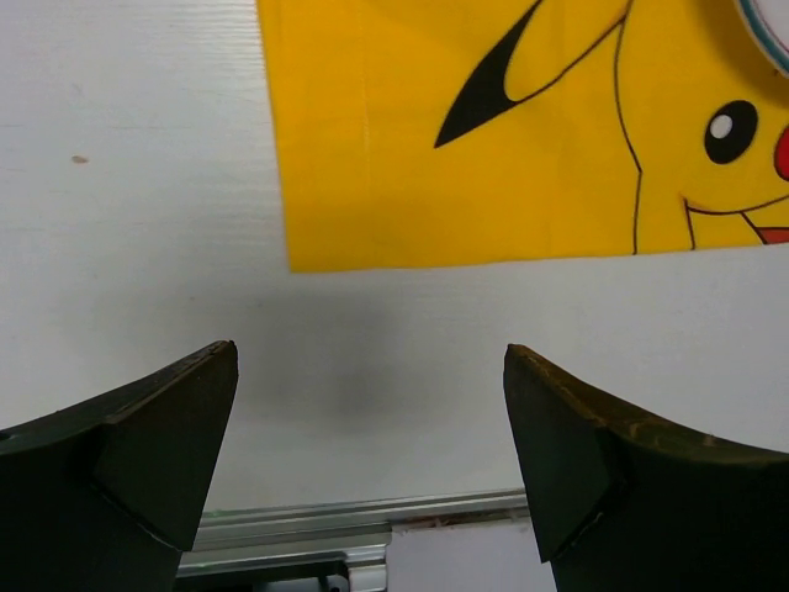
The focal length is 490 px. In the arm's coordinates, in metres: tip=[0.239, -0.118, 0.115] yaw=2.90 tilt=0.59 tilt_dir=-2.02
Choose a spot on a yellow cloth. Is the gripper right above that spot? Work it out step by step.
Yellow cloth: at (456, 132)
Going straight down, the gripper lands at: (348, 271)
Offset right in the picture ≈ 0.052 m
Offset up in the picture ≈ 0.068 m
Picture right, in the arm's axes = (cos(yaw), sin(yaw)) = (cos(2.90), sin(2.90)) = (-0.971, 0.239)
Picture up, in the arm's axes = (-sin(yaw), cos(yaw)) = (-0.239, -0.971)
Move = offset right · picture right + offset up · picture up = 0.052 · (-0.971, 0.239) + 0.068 · (-0.239, -0.971) = (-0.067, -0.054) m
Goal = tip + move = (0.239, -0.118) + (-0.067, -0.054) = (0.172, -0.172) m
Length of the move = √((-0.067)² + (-0.054)²) = 0.086 m
Lined up (within 0.02 m)? 0.086 ≥ 0.02, so no
